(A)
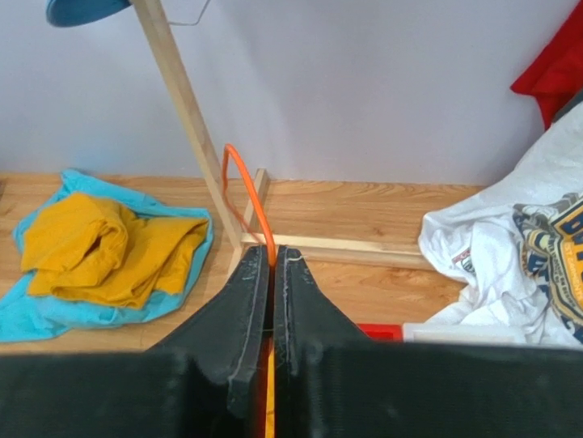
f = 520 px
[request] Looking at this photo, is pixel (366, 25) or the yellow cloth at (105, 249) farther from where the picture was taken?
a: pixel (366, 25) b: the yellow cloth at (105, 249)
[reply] b
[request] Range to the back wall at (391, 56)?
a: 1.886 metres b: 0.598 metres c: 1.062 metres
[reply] b
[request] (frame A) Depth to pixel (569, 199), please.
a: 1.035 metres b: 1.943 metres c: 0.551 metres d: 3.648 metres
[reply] c
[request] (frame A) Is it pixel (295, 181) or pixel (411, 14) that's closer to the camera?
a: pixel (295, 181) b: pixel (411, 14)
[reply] b
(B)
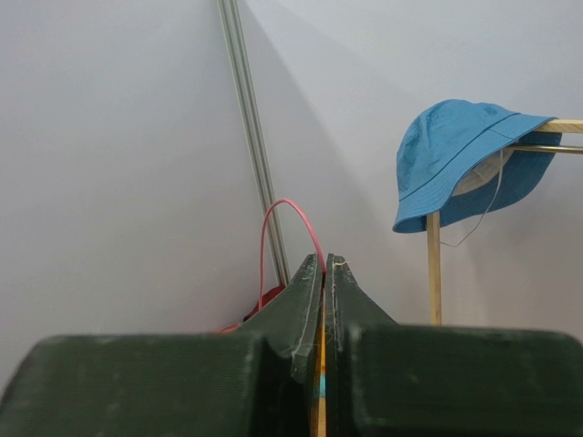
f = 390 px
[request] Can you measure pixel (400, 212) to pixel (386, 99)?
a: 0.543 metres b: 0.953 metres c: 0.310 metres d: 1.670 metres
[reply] c
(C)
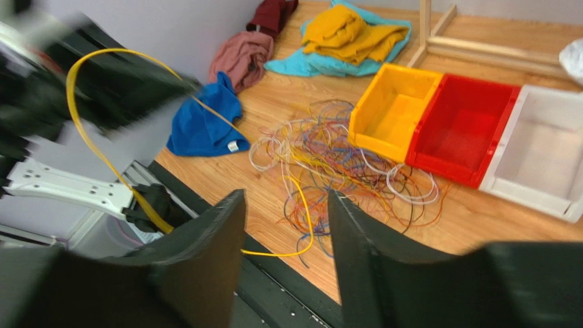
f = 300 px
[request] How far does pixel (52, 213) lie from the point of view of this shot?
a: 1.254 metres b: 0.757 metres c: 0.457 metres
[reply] b
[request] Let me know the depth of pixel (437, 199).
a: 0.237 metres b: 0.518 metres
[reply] b
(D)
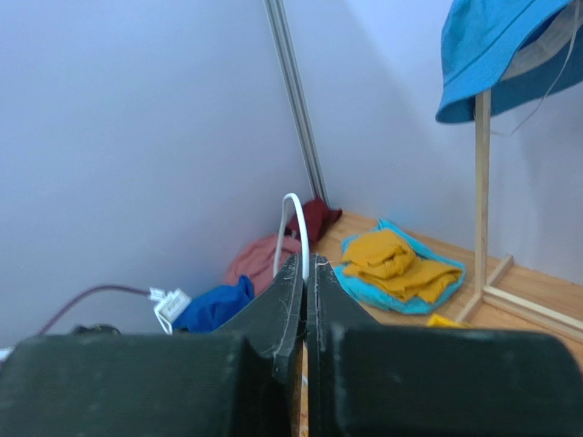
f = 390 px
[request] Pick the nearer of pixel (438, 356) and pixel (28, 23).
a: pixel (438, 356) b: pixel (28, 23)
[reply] a
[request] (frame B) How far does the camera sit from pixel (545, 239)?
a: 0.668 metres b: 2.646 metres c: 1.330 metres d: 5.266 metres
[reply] a
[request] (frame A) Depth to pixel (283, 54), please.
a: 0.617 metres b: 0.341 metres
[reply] a
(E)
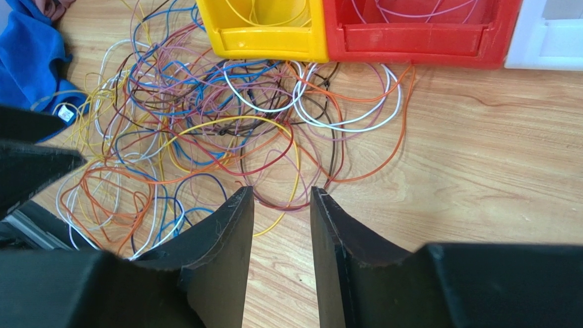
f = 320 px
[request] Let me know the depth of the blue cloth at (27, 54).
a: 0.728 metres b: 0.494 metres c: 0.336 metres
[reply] b
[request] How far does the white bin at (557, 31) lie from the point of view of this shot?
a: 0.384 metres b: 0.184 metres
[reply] b
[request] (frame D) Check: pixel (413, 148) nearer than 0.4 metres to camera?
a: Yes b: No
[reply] b
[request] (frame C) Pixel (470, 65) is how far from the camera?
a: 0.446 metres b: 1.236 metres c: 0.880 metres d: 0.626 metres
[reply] d
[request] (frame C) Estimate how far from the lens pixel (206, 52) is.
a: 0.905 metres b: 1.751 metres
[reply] a
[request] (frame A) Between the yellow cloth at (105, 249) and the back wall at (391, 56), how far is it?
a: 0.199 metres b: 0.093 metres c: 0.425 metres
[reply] c
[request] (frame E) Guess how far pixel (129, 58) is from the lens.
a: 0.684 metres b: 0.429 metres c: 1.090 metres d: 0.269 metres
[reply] b
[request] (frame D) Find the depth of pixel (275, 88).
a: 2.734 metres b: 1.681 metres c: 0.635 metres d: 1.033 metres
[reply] d
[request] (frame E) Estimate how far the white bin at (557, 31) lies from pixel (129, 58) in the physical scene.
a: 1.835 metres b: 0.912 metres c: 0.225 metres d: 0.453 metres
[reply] d
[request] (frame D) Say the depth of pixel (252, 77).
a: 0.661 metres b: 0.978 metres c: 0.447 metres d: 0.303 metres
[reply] b
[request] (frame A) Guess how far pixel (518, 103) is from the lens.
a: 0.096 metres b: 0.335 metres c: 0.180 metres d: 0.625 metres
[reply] d
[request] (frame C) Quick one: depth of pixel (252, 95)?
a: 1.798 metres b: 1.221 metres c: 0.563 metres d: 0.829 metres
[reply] d
